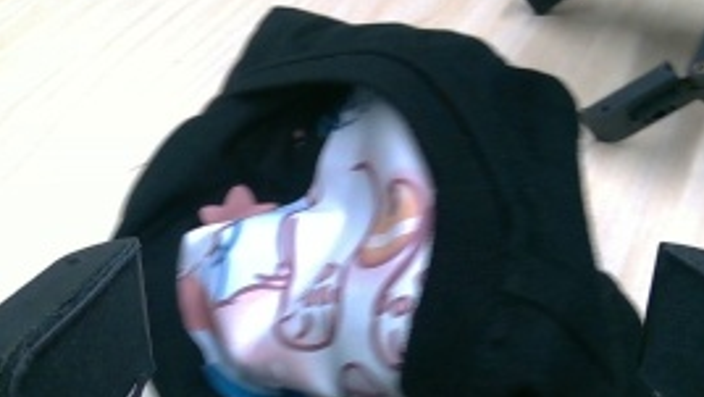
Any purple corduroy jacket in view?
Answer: No
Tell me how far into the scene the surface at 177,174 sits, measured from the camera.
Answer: ~18cm
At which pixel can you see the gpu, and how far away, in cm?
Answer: I don't see the gpu anywhere in the frame.
